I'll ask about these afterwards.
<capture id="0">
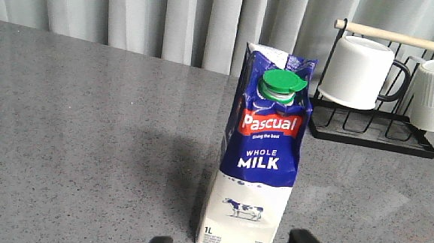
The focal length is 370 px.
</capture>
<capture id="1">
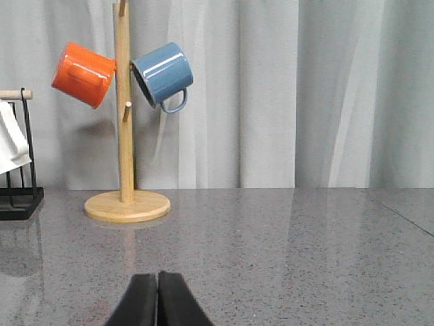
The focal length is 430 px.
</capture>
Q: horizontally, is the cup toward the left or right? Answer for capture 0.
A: right
